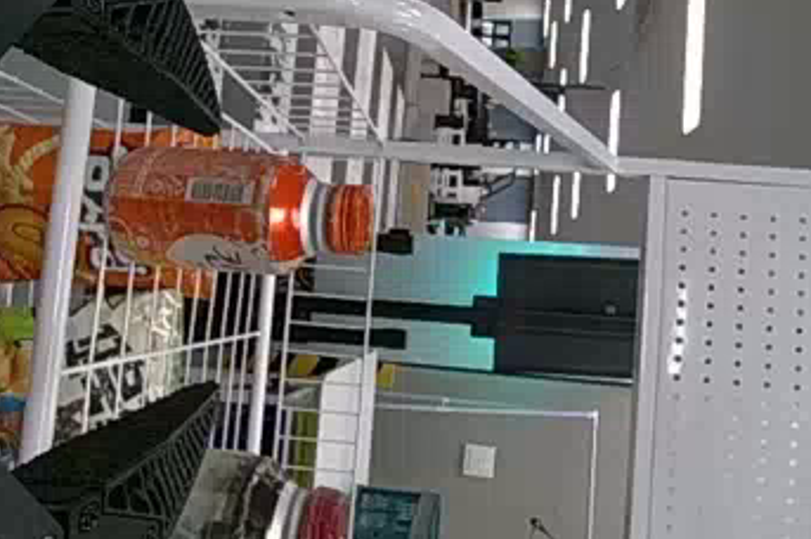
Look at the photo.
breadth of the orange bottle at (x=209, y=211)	2.4 inches
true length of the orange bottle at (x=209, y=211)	5.2 inches
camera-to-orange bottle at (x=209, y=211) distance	9.7 inches
